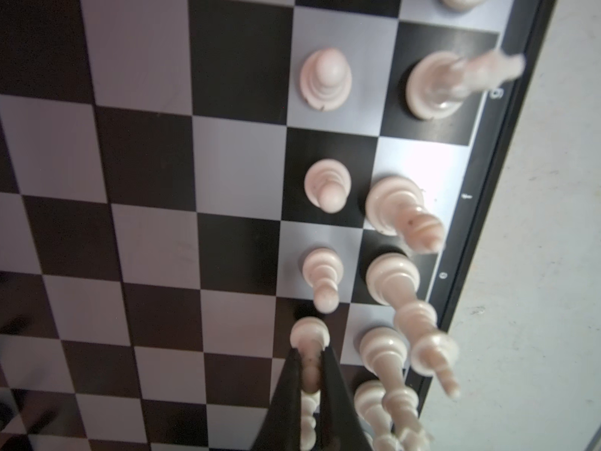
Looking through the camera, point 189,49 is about 8 cm away.
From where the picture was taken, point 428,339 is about 6 cm away.
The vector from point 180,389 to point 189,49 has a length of 14 cm.
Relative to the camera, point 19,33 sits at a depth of 8 cm.
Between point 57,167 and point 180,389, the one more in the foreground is point 57,167.
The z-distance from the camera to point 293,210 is 9 cm.
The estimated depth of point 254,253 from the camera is 10 cm.
